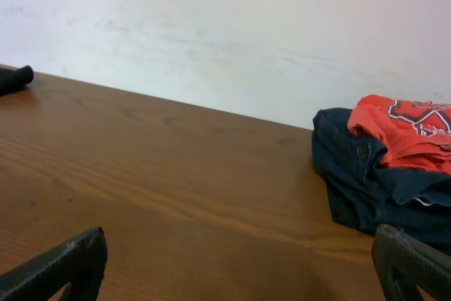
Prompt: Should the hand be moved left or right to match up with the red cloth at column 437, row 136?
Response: Right.

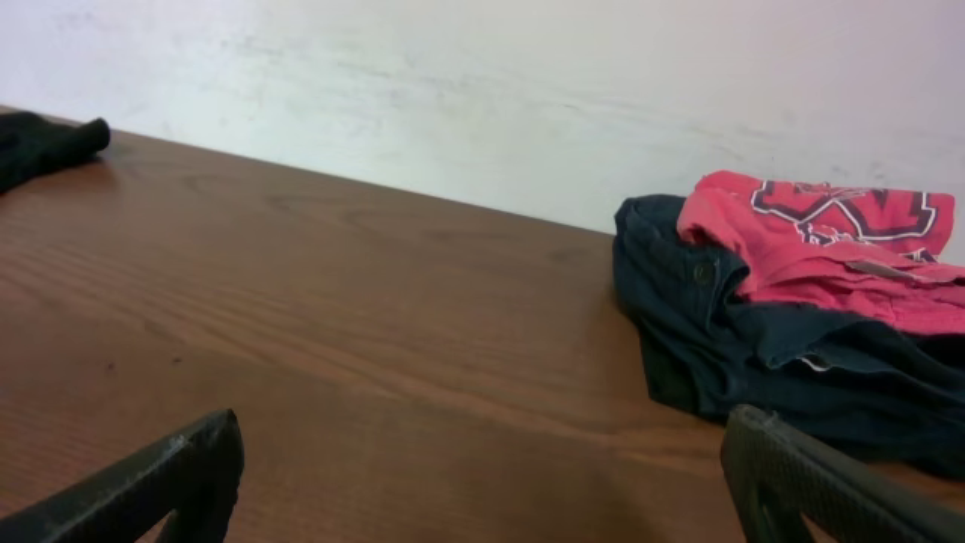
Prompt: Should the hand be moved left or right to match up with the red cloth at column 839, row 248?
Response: Right.

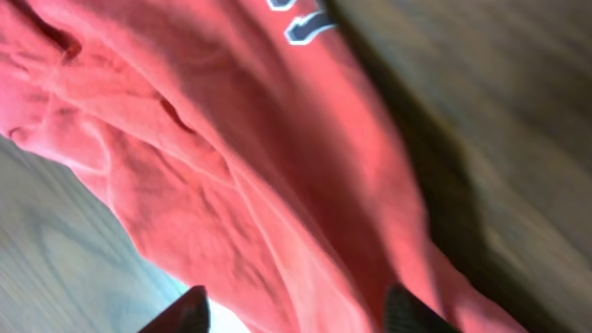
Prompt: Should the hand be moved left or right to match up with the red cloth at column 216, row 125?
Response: Left.

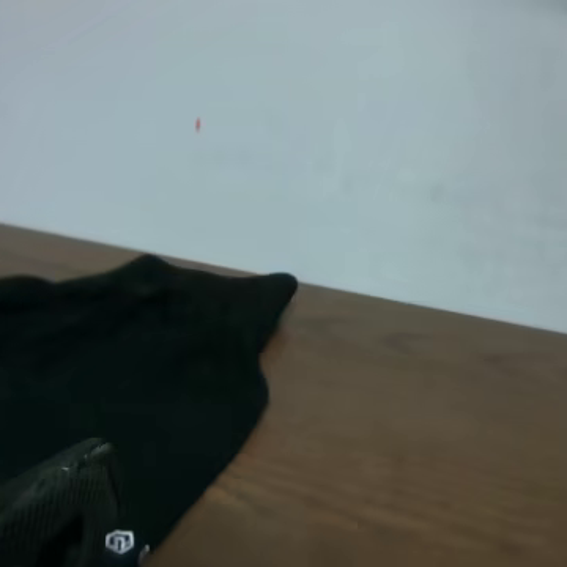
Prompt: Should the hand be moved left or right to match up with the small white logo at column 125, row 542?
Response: Left.

